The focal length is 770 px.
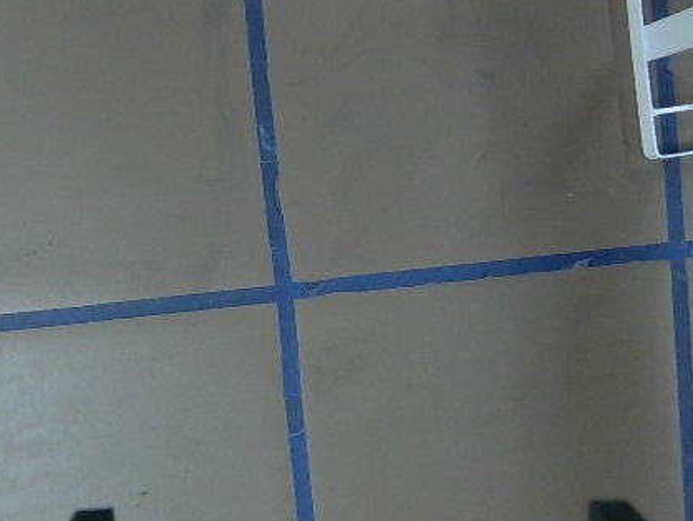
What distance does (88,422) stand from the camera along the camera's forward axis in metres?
0.441

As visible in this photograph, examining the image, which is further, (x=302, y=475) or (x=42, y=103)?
(x=302, y=475)

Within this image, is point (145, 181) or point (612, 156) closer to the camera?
point (145, 181)

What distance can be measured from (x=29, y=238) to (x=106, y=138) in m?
0.072

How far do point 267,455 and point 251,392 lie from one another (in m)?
0.039

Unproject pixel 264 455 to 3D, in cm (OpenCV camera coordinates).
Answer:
(-4.9, 11.5, 45.6)

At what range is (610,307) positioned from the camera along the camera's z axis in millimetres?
475

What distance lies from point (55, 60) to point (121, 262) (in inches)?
4.74

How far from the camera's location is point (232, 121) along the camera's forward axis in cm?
43.8

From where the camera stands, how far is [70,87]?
1.395 ft

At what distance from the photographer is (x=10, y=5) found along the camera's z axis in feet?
1.369

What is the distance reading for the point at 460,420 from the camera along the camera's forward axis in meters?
0.469

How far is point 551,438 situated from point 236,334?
7.86 inches

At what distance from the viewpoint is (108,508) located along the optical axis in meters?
0.447

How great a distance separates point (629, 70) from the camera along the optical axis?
1.524 feet

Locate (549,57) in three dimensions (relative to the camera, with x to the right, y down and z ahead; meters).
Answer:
(0.118, -0.119, 0.458)

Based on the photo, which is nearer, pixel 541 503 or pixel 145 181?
pixel 145 181

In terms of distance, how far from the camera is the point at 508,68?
455mm

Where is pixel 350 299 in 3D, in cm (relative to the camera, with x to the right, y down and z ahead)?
(0.2, 2.3, 45.5)

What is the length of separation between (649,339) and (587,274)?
0.181 ft

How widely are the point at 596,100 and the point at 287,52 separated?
0.183m
